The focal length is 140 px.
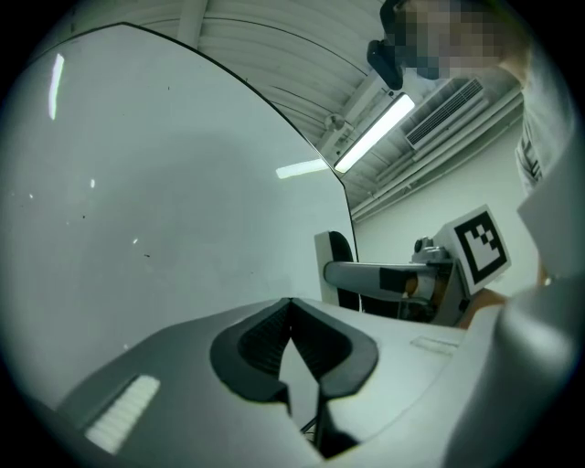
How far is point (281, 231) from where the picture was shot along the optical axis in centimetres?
24.7

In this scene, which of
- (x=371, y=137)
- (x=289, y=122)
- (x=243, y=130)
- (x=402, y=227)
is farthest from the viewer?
(x=402, y=227)

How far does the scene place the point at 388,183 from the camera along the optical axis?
1813mm

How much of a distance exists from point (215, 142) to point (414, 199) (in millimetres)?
2551

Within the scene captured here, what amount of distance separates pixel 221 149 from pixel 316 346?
272 mm

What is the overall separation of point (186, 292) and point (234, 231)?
3.73 inches

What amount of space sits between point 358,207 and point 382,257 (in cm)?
90.6

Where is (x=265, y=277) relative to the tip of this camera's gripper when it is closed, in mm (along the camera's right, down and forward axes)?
(-48, 13, 87)

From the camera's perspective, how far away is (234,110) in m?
0.23

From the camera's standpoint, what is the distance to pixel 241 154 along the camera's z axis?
21.9 cm

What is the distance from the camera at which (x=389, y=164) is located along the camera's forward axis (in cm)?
165.7

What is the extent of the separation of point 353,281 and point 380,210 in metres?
2.59

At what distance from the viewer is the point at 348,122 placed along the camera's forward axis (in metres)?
1.11

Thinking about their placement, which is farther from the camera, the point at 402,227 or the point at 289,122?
the point at 402,227

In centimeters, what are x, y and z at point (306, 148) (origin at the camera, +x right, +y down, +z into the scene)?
(4.9, -30.1, 44.8)

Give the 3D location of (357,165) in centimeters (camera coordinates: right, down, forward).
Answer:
(93.6, -96.0, 177.0)

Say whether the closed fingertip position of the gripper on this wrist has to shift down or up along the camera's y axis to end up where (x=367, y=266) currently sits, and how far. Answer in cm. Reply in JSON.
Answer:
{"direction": "up", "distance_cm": 2.4}

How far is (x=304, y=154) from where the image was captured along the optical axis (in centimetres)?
42.5

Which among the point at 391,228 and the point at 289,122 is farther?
the point at 391,228

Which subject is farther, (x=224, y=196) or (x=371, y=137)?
(x=371, y=137)

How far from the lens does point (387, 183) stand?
5.978ft

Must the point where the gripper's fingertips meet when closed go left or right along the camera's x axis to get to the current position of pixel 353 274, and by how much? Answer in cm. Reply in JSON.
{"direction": "right", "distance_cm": 4.6}

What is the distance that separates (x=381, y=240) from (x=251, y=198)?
244.3 centimetres

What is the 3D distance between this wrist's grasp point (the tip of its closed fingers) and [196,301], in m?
0.11

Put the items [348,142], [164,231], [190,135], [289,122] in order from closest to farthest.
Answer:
[164,231], [190,135], [289,122], [348,142]

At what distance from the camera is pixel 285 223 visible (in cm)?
26.3

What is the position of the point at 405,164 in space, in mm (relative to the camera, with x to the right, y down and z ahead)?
(1572, -945, 1501)
